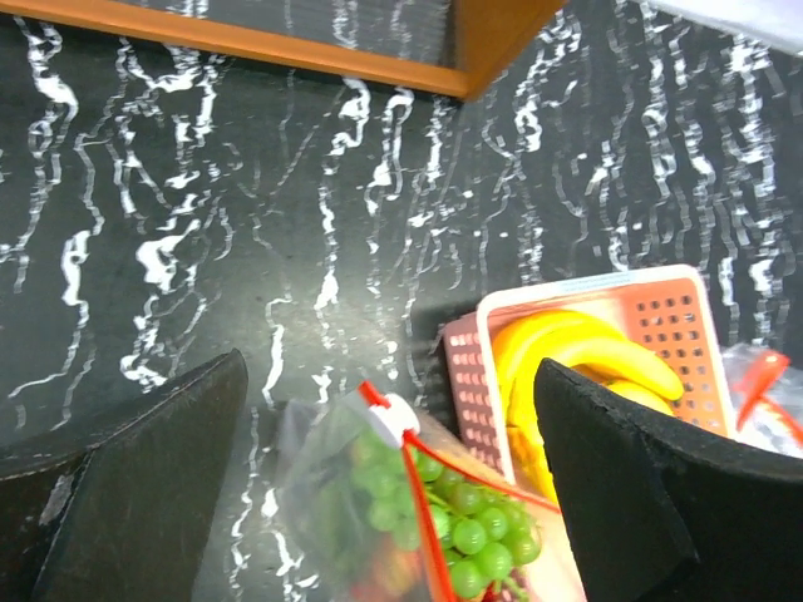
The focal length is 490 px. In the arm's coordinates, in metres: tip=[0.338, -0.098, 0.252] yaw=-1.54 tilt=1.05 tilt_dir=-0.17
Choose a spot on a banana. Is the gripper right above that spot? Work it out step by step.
Banana: pixel (515, 341)
Where the gripper would land: (291, 372)
Error right in the image ≈ 0.159 m
Error up in the image ≈ 0.023 m
Image right, in the arm's axes = (cos(yaw), sin(yaw)) = (cos(-1.54), sin(-1.54)) = (0.031, -1.000)
Image up, in the arm's axes = (-sin(yaw), cos(yaw)) = (1.000, 0.031)
Move = error right · image right + error up · image up = 0.159 · (0.031, -1.000) + 0.023 · (1.000, 0.031) = (0.028, -0.158) m
Goal = tip + move = (0.338, -0.098) + (0.028, -0.158) = (0.366, -0.256) m
Distance to move = √(0.028² + (-0.158)²) = 0.160 m
Lined up (within 0.02 m)? 0.160 ≥ 0.02, so no
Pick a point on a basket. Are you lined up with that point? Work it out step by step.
Basket: pixel (659, 306)
Where the gripper would land: (291, 372)
Error right in the image ≈ 0.318 m
Error up in the image ≈ 0.059 m
Image right, in the arm's axes = (cos(yaw), sin(yaw)) = (cos(-1.54), sin(-1.54)) = (0.031, -1.000)
Image up, in the arm's axes = (-sin(yaw), cos(yaw)) = (1.000, 0.031)
Move = error right · image right + error up · image up = 0.318 · (0.031, -1.000) + 0.059 · (1.000, 0.031) = (0.069, -0.316) m
Goal = tip + move = (0.338, -0.098) + (0.069, -0.316) = (0.407, -0.414) m
Distance to move = √(0.069² + (-0.316)²) = 0.323 m
Lined up (within 0.02 m)? 0.323 ≥ 0.02, so no
